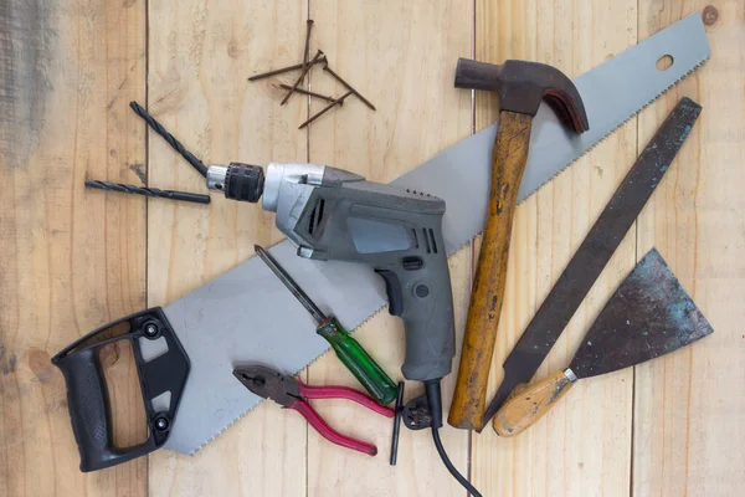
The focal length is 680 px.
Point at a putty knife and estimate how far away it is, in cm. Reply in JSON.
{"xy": [617, 341], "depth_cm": 58.7}
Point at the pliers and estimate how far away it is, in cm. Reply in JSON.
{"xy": [299, 403], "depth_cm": 56.3}
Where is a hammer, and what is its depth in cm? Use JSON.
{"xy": [501, 208], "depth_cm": 55.5}
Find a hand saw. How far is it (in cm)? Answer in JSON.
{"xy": [354, 282], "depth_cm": 58.0}
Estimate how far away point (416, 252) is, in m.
0.529
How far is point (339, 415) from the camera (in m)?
0.588
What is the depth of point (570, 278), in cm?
58.9
